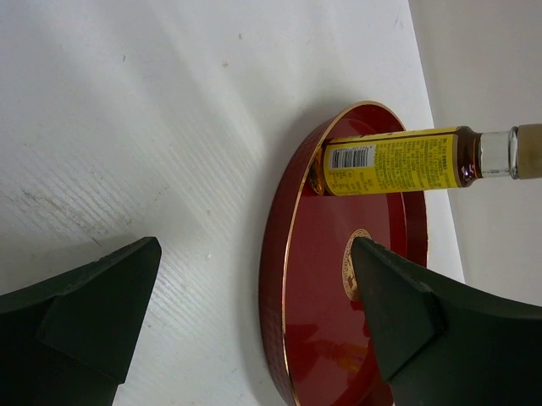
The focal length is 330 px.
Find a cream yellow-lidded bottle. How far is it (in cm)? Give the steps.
Pixel: (441, 158)
Opposite edges: (423, 130), (428, 188)
Span in pixels = √((428 − 423)² + (188 − 130)²) = 58 px
Actual span ≈ 3.5 cm
Distance = focal length × actual span ÷ span in pixels = 330 × 3.5 ÷ 58 = 19.9 cm
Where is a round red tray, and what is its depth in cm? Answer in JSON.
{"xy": [317, 340], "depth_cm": 26.5}
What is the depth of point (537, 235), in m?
0.601
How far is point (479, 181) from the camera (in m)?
0.592
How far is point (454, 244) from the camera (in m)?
0.658
